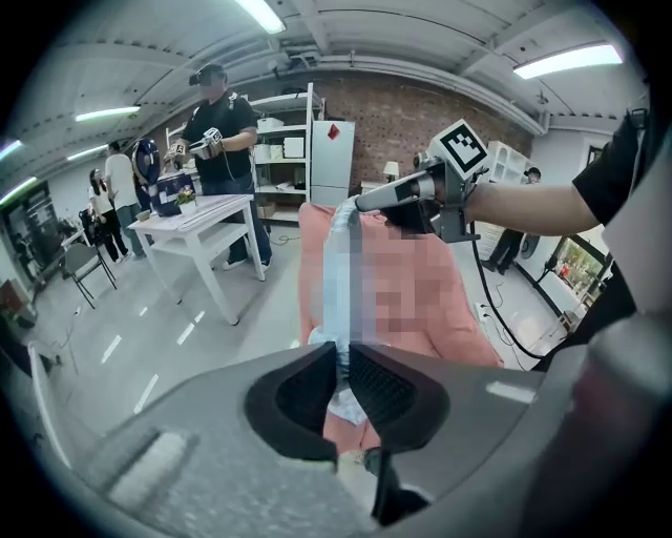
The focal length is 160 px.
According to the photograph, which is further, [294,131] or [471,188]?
[294,131]

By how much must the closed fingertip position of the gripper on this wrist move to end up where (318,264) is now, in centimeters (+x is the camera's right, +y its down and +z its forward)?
(-7.5, -5.0, 38.9)

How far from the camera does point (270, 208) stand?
2.34 meters

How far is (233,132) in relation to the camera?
2.679 feet

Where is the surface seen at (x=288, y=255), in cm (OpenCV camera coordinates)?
(-60.4, -8.6, 180.3)

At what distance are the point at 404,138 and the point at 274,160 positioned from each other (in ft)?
6.63

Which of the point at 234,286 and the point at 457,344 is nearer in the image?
the point at 457,344

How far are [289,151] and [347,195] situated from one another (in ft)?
3.31

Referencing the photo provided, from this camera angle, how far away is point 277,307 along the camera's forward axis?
3.937 feet

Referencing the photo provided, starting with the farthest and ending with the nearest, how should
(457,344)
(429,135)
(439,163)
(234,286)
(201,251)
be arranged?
(429,135) > (234,286) > (201,251) > (457,344) > (439,163)

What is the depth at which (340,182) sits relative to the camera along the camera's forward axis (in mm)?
2020

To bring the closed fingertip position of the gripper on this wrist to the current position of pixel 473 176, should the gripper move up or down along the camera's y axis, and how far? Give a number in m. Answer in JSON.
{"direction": "up", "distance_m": 0.163}

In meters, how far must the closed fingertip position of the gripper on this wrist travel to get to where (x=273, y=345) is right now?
1.07

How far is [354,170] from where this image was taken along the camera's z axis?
2.44 metres

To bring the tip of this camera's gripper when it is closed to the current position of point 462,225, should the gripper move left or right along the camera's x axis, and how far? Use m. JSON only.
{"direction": "right", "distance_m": 0.158}

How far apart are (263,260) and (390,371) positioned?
1696 millimetres

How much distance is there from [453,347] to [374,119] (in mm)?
2933

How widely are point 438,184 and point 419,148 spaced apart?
2834mm

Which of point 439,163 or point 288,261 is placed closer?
point 439,163

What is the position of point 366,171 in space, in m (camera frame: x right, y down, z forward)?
(0.454, -1.530, 2.417)

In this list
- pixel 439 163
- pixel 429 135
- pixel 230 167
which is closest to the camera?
pixel 439 163

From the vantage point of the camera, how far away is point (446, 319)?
526mm

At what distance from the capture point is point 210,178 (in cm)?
94.5

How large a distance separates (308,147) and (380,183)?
1263 mm

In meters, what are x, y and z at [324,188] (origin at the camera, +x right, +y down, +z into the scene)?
(-0.208, -1.046, 2.094)

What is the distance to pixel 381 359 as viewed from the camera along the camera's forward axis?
0.08 m

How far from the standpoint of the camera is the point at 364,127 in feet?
6.63
